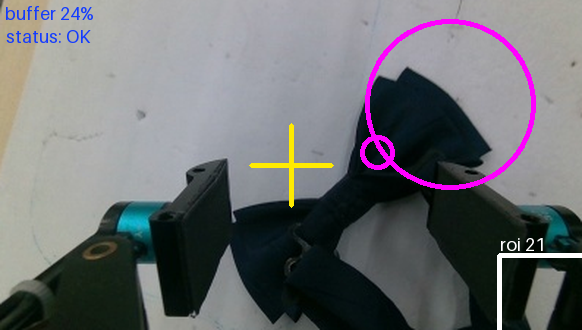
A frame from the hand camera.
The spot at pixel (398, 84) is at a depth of 13 cm.
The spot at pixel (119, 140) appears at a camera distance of 18 cm.
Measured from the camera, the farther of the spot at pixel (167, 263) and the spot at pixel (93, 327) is the spot at pixel (167, 263).
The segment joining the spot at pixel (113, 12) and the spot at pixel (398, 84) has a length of 17 cm.
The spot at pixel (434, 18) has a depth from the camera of 14 cm.
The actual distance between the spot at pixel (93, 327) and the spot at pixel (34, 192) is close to 19 cm.
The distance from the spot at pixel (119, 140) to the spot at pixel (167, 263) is 13 cm.
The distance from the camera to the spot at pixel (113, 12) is 19 cm.
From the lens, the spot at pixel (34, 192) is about 19 cm away.
